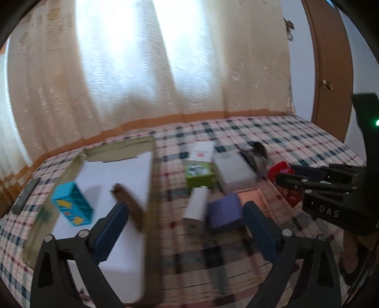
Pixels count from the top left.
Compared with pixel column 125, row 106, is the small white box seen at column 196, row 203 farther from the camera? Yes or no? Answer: no
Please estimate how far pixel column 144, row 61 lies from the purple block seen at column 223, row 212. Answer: 0.422 meters
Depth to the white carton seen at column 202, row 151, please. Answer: 0.268 meters
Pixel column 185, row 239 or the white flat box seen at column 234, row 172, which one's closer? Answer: pixel column 185, row 239
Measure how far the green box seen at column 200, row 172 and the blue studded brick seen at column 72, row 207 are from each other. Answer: 0.194 meters
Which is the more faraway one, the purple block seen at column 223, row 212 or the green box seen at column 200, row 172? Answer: the green box
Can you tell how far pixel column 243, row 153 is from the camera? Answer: 0.252 meters
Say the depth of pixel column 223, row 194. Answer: 0.210 meters
